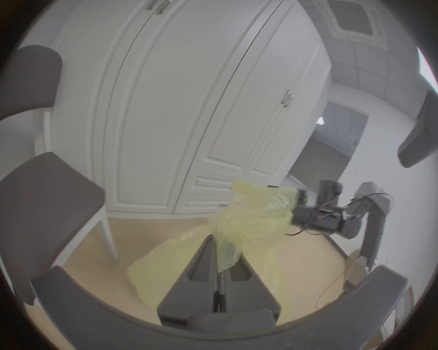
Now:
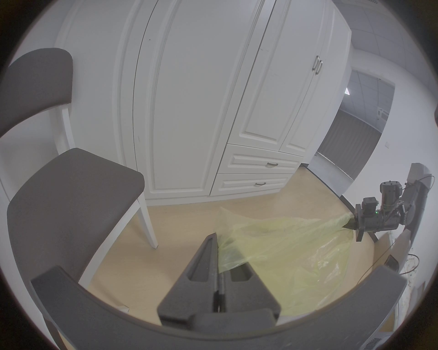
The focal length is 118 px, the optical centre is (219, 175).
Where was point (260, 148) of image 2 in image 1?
[223, 172]
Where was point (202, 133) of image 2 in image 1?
[167, 155]
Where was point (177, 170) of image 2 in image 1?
[142, 186]
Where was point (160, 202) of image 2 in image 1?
[123, 214]
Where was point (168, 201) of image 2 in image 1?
[132, 215]
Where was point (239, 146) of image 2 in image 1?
[202, 169]
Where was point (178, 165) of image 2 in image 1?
[142, 182]
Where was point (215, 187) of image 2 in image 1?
[178, 206]
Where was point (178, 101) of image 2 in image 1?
[148, 124]
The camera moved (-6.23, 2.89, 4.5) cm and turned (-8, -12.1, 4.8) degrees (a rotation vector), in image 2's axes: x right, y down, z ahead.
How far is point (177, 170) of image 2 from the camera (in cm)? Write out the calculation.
Same point in image 1: (142, 186)
Lens distortion: too large to triangulate
Depth ≈ 55.2 cm
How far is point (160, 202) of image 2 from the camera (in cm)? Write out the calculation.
Same point in image 1: (123, 214)
Lens distortion: too large to triangulate
Depth ≈ 65.3 cm
